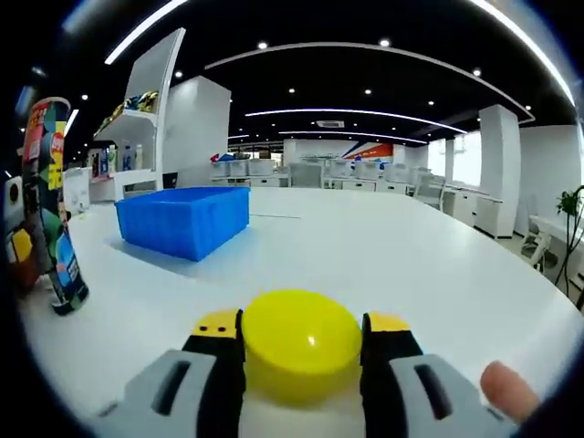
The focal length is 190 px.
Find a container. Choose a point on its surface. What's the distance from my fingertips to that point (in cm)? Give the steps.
Where the fingertips would meet: pixel (318, 297), depth ≈ 12.8 cm
Container: pixel (258, 166), depth ≈ 256.3 cm
Ahead = object depth - fingertip depth = 256.3 - 12.8 = 243.5 cm
Right of the fingertips ≈ -61.7 cm
Down from the fingertips ≈ -79.2 cm
Distance = sqrt(ahead^2 + right^2 + down^2) = sqrt(243.5^2 + (-61.7)^2 + (-79.2)^2) = 263.4 cm
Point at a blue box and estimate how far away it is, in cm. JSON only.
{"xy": [181, 223], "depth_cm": 19.9}
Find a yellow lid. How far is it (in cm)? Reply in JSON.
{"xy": [298, 330], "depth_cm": 8.3}
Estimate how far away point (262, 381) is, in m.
0.067
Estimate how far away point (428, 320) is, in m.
0.118
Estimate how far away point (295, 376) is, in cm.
6.2
